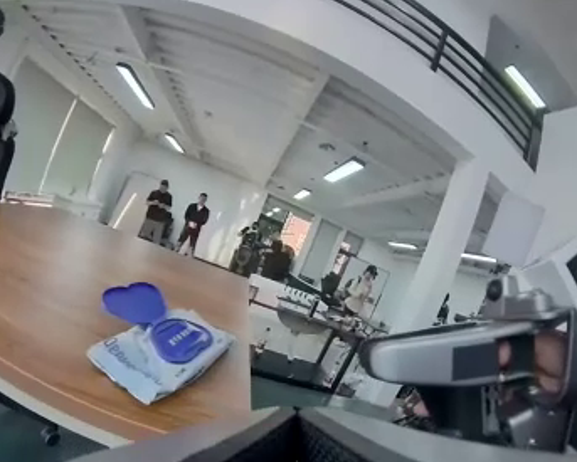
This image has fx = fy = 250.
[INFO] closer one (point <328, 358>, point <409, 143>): Point <328, 358>
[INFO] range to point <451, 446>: 0.05 m
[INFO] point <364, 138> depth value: 3.09 m
